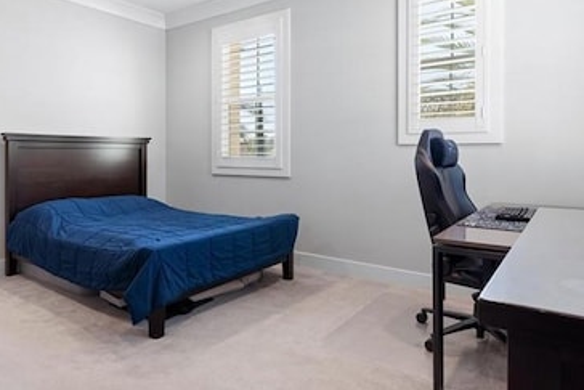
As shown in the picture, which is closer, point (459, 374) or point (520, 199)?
point (459, 374)

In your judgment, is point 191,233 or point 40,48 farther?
point 40,48

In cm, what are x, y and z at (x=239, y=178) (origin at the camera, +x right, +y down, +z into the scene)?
(-57, -19, 457)

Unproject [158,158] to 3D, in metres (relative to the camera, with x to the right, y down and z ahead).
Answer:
(-1.65, -0.46, 5.10)

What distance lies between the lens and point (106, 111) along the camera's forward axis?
4448mm

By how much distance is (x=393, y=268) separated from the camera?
3.69 metres

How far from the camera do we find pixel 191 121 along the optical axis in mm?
4894

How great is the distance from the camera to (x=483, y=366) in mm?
2398

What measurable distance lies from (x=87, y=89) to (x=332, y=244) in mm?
2940

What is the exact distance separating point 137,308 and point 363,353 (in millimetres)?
1273

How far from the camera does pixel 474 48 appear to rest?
3153mm

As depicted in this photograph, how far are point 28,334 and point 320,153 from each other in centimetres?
264

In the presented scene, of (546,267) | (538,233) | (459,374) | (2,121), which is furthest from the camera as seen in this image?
(2,121)

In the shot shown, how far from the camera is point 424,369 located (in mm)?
2323

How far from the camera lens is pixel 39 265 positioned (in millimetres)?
3223

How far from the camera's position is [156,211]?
4.17m

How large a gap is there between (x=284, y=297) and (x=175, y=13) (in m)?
3.53

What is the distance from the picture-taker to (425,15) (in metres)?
3.32

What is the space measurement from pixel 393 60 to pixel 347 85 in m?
0.46

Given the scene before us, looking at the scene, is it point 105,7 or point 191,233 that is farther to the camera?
point 105,7

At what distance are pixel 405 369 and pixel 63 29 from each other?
13.5ft

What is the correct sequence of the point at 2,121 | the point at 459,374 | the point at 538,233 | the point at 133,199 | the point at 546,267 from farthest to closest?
the point at 133,199 > the point at 2,121 > the point at 459,374 > the point at 538,233 > the point at 546,267

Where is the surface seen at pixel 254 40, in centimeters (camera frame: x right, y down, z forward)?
(-40, -160, 429)
